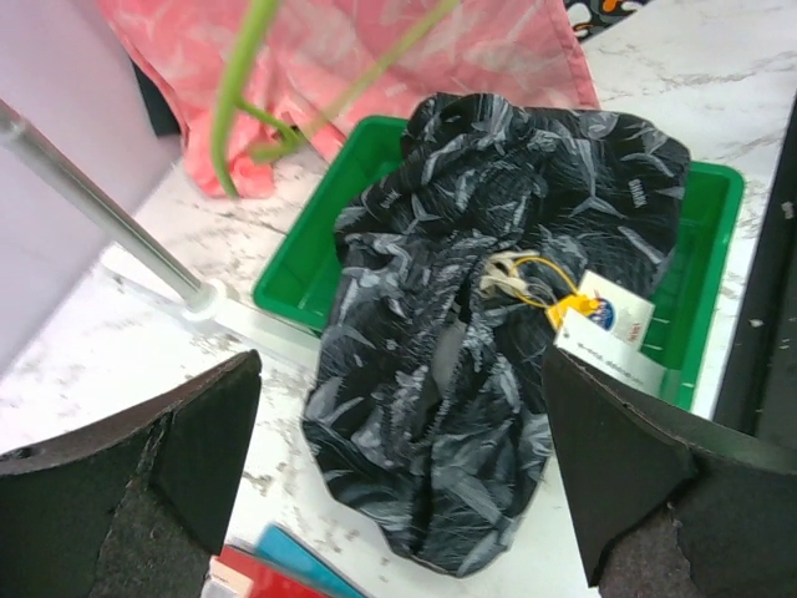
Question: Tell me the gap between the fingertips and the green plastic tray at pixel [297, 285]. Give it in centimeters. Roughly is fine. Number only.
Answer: 37

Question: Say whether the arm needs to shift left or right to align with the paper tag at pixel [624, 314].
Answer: right

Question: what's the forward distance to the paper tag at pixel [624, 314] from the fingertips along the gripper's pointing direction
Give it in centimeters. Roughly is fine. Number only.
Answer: 16

